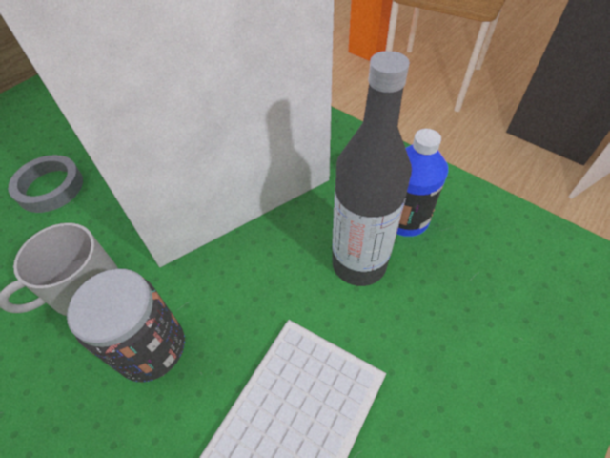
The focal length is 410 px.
Query: Tell me how far into the scene the jar at (126,324) sits, measured from the camera. No need to be exact.
Result: 38 centimeters
Query: The bottle at (422,182) nearer to the lens than the spot at (315,192)?
Result: Yep
Query: Tell which is farther away: the spot at (216,441) or the spot at (172,235).
Result: The spot at (172,235)
Query: Between the mug at (54,265) and the spot at (80,289), which is further from where the shot was taken?
Result: The mug at (54,265)
Query: camera-to-spot at (231,239) minus camera-to-spot at (62,93)? No need to be exact.
Result: 25 centimeters
Query: Guess how far the spot at (211,179) is from the lens. No need to be exact.
Result: 51 centimeters
Query: Quick check: how far is the jar at (126,324) from the spot at (172,235)? No need to be exact.
Result: 17 centimeters
